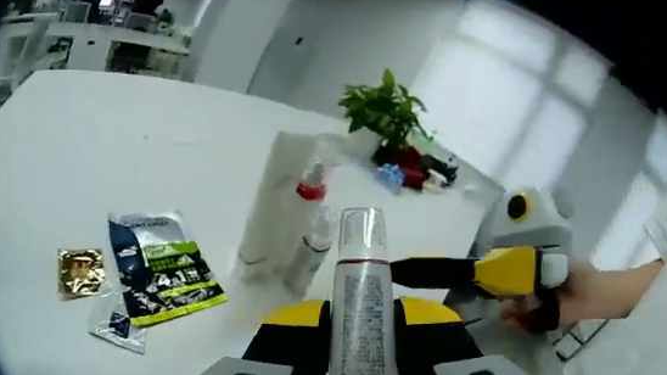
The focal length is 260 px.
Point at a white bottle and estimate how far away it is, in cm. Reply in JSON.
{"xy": [362, 364], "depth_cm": 8.4}
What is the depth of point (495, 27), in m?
1.837
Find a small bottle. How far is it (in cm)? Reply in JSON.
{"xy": [313, 248], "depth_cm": 27.4}
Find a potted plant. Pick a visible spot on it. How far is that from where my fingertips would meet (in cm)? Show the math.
Where the fingertips would meet: at (348, 289), depth ≈ 12.4 cm
Potted plant: at (381, 112), depth ≈ 94.0 cm
Forward = object depth - fingertip depth = 94.0 - 12.4 = 81.6 cm
Right of the fingertips ≈ 10.7 cm
Down from the fingertips ≈ -34.3 cm
Straight-line distance = √(forward² + right² + down²) = √(81.6² + 10.7² + (-34.3)²) = 89.2 cm
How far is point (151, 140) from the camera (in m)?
0.403
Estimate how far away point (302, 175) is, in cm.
26.4
